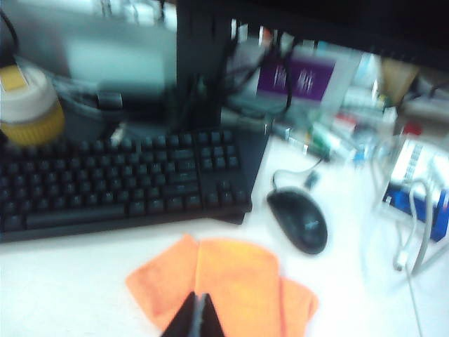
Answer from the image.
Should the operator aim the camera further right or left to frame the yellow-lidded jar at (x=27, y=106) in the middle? left
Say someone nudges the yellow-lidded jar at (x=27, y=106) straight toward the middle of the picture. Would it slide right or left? right
